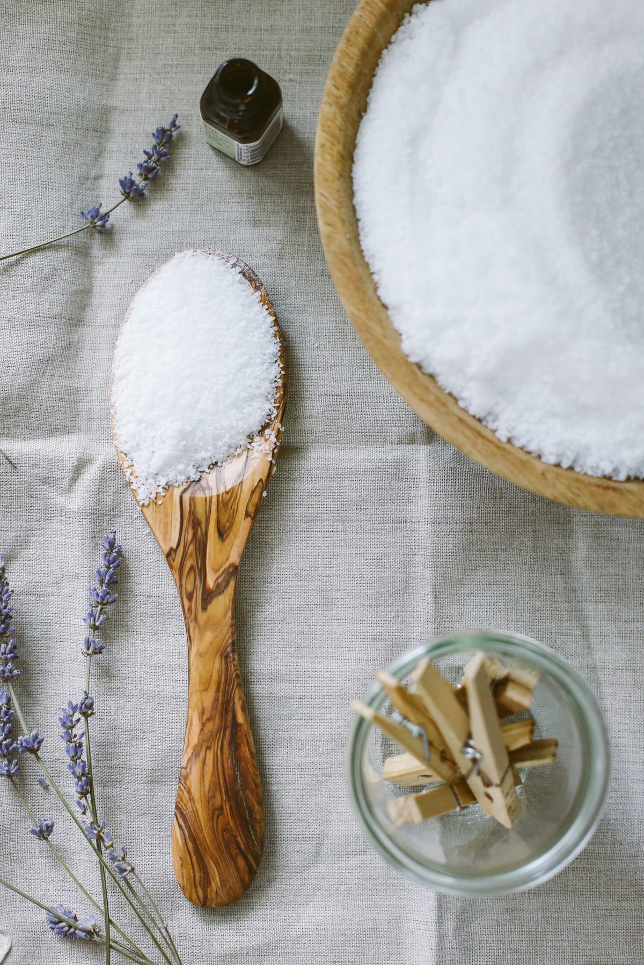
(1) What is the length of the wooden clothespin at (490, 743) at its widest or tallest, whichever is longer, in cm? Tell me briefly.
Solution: 5.6 cm or so.
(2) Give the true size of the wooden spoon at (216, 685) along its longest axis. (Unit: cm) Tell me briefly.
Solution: Looks like 26.2 cm.
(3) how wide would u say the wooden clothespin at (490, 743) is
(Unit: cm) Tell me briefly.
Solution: About 1.0 cm across.
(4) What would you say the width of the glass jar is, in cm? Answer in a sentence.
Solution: It measures about 9.3 cm.
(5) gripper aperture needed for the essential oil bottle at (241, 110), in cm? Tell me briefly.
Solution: 3.2 cm
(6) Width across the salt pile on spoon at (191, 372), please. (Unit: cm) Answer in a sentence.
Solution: That'd be about 6.7 cm.
